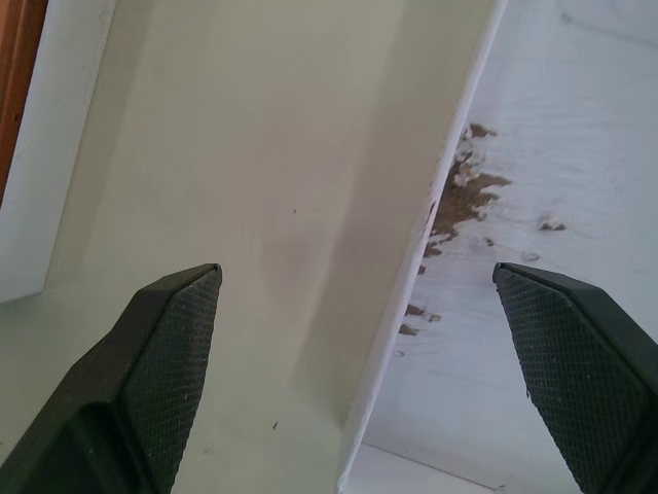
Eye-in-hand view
depth reading for the surface at <426, 294> ... 12.8 centimetres.
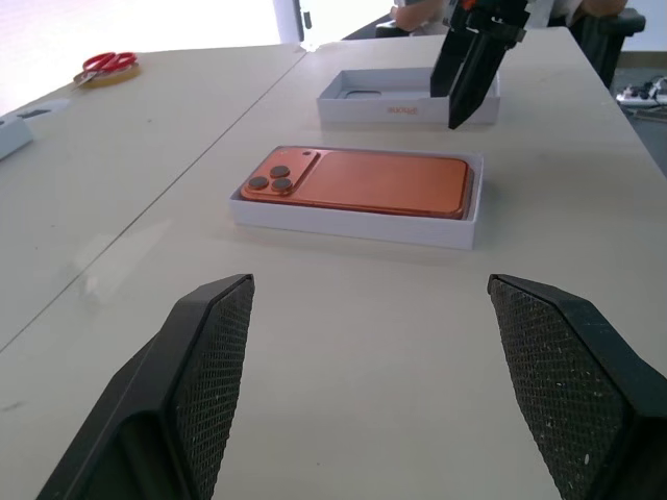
depth reading for the surface at <563, 368> ... 7.2 centimetres.
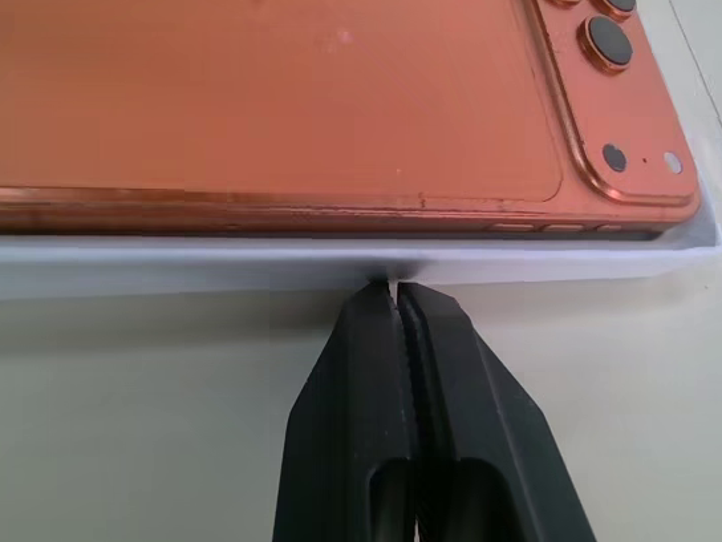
depth reading for the surface at <374, 245> ... 8.9 centimetres.
